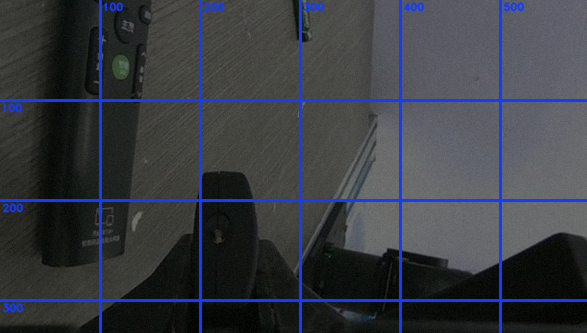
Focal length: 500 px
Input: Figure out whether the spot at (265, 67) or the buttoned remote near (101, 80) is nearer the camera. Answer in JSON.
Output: {"estimate": "buttoned remote near (101, 80)"}
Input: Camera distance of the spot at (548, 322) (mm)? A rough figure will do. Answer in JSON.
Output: {"estimate_mm": 170}
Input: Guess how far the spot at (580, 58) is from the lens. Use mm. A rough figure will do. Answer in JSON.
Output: {"estimate_mm": 644}
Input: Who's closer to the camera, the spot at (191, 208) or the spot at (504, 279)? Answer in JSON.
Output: {"estimate": "spot at (504, 279)"}
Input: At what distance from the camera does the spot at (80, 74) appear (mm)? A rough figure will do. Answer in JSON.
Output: {"estimate_mm": 159}
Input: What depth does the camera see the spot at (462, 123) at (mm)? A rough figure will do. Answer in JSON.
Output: {"estimate_mm": 726}
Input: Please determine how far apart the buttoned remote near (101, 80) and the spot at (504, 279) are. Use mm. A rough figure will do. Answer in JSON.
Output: {"estimate_mm": 154}
